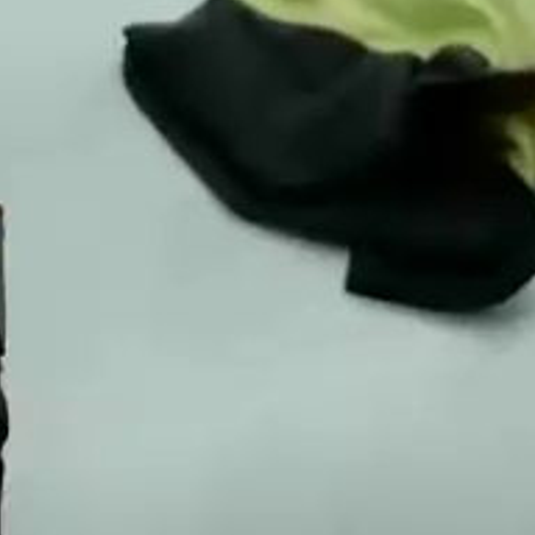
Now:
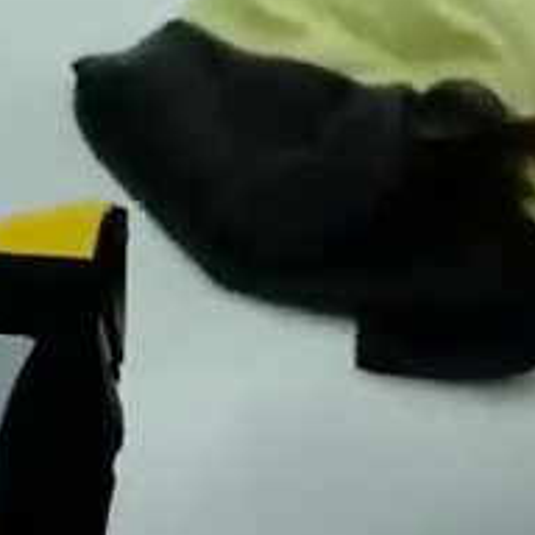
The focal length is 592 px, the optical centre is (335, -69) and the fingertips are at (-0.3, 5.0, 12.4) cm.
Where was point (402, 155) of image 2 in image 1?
[403, 111]
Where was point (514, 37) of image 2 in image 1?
[511, 14]
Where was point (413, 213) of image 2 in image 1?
[409, 158]
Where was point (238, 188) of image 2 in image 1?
[260, 136]
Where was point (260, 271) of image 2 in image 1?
[273, 205]
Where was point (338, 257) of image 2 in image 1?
[340, 196]
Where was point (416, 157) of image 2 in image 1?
[413, 107]
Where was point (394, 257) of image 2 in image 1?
[390, 196]
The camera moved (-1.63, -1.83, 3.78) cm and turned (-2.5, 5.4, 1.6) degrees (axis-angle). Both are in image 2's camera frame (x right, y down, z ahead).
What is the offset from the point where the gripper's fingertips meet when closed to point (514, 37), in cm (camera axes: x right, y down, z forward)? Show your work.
In image 1: (511, 14)
Lens distortion: small
Without the rotation = (511, 14) rotated by (2.5, -5.4, -1.6) degrees = (453, -18)
Parallax in x = 453 − 514 = -61 px
Pixels from centre = 453 − 335 = 118 px
Depth = (focal length × move right − pixels from centre × move ahead) ÷ parallax = (592 × (-1.63) − 118 × 3.78) ÷ (-61) = (-964.96 − 446.04) ÷ (-61) = -1411 ÷ (-61) = 23.1 cm
Right of the camera ≈ 7.3 cm
Down from the camera ≈ 4.3 cm
Offset = (right, down, depth) − fingertips = (7.3, 4.3, 23.1) − (-0.3, 5.0, 12.4) = (7.6, -0.7, 10.7) cm
If I closed now, would that point be between the fingertips? no
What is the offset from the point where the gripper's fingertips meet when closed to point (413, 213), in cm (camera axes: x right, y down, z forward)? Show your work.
In image 1: (409, 158)
Lens distortion: too large to triangulate
Depth ≈ 18.7 cm
Right of the camera ≈ 2.7 cm
Down from the camera ≈ 9.7 cm
Offset = (right, down, depth) − fingertips = (2.7, 9.7, 18.7) − (-0.3, 5.0, 12.4) = (3.0, 4.7, 6.3) cm
If I closed now, would that point be between the fingertips? no
